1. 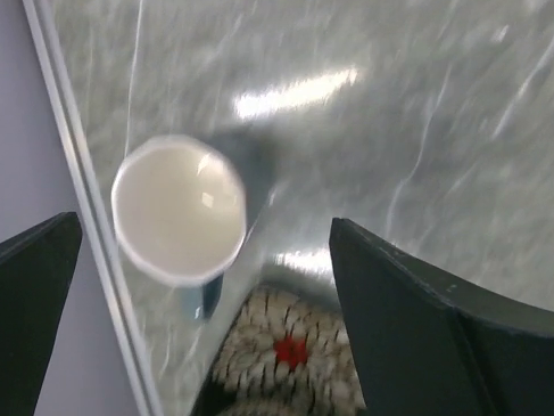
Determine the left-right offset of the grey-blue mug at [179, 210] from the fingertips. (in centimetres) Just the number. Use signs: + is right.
-2.2
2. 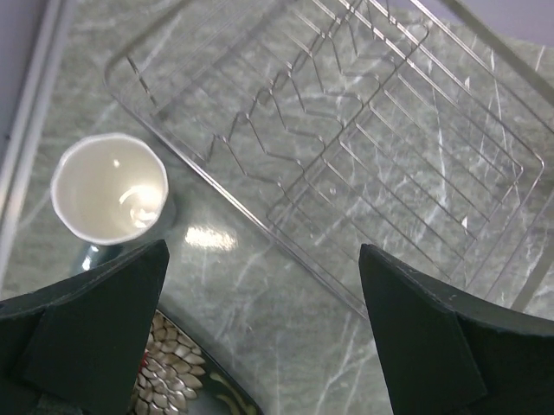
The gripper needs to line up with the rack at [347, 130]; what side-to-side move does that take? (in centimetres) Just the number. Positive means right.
9.1
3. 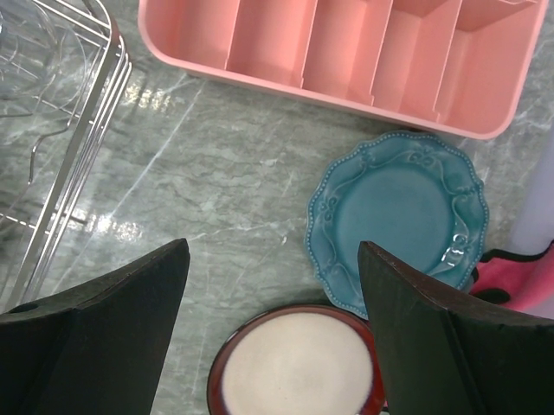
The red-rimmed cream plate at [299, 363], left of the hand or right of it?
right
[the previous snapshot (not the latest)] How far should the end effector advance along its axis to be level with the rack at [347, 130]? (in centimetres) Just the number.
26.1
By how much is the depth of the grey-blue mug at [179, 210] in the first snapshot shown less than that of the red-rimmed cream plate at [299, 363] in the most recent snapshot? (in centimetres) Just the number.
8.9
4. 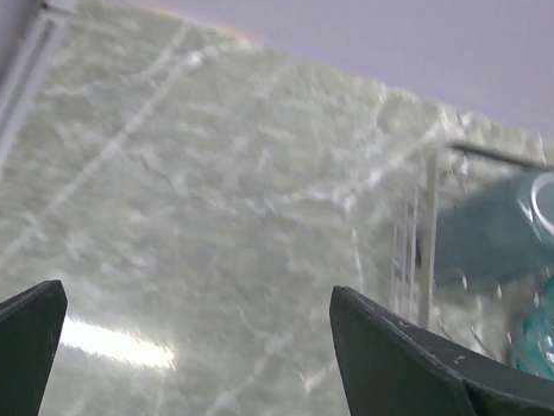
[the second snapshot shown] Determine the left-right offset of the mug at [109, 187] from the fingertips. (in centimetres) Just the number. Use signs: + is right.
-14.7
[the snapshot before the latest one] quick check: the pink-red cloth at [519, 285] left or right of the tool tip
right
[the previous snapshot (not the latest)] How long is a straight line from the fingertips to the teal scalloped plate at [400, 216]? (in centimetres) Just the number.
25.9
